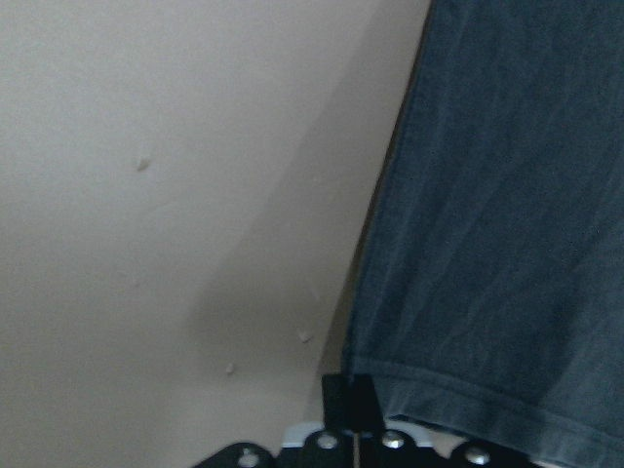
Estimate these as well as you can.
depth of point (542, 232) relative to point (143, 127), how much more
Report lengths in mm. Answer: approx. 42 mm
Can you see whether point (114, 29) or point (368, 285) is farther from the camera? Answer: point (368, 285)
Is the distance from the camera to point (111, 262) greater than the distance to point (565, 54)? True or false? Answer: false
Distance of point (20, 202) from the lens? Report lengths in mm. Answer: approx. 145 mm
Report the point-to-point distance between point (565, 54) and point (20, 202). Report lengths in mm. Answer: approx. 216 mm
